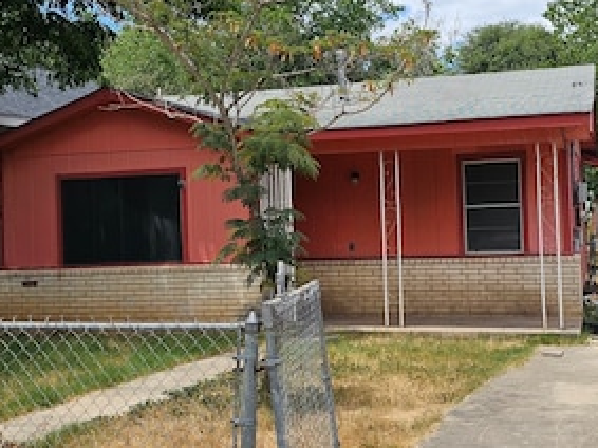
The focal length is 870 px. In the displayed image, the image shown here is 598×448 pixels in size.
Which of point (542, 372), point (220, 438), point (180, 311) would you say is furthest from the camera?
point (180, 311)

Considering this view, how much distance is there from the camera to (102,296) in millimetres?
12482

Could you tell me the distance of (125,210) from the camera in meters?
12.4

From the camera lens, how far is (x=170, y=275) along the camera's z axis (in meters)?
12.1

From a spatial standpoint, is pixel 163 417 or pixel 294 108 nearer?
pixel 163 417

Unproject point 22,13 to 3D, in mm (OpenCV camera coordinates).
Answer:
(-3685, -2825, 11957)

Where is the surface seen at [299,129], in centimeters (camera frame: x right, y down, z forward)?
(1, -84, 778)

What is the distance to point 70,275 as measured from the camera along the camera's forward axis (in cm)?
1259

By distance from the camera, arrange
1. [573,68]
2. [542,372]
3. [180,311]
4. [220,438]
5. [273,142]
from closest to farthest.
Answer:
[220,438] → [273,142] → [542,372] → [180,311] → [573,68]

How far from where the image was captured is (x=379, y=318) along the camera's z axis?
12.6 metres

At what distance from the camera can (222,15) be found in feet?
26.1

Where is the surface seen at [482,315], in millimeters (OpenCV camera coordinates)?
(2639, 1314, 12334)

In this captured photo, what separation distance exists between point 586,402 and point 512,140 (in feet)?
15.9

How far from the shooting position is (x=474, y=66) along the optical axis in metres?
48.3

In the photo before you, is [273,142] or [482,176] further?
[482,176]

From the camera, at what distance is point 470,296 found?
490 inches

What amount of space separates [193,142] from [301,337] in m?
7.71

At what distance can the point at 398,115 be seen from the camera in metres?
12.2

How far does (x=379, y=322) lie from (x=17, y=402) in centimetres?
596

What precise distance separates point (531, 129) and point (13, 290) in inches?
300

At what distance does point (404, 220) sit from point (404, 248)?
0.41 meters

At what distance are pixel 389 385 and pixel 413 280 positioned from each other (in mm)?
4841

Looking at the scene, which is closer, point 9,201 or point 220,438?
point 220,438
